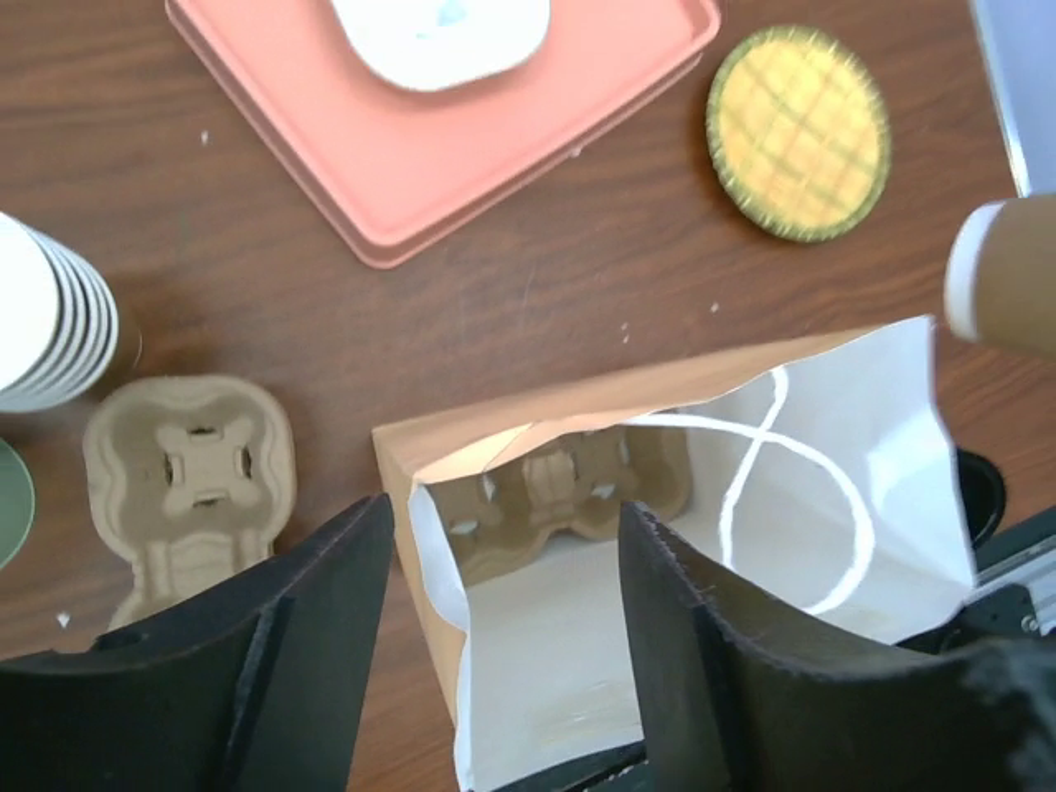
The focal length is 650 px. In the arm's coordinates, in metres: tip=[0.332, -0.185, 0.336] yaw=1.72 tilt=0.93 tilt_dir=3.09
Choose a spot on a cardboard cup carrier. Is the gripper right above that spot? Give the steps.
Cardboard cup carrier: at (555, 487)
Where the gripper would land: (460, 487)
Error right in the picture ≈ 0.104 m
Error up in the picture ≈ -0.019 m
Picture right, in the arm's axes = (cos(yaw), sin(yaw)) = (cos(1.72), sin(1.72)) = (-0.149, 0.989)
Picture up, in the arm's axes = (-sin(yaw), cos(yaw)) = (-0.989, -0.149)
Move = error right * picture right + error up * picture up = 0.104 * (-0.149, 0.989) + (-0.019) * (-0.989, -0.149) = (0.003, 0.106) m
Target = tip + move = (0.332, -0.185) + (0.003, 0.106) = (0.335, -0.079) m
Distance to move = sqrt(0.003^2 + 0.106^2) = 0.106 m
Lined up (within 0.02 m)? 0.106 >= 0.02, so no
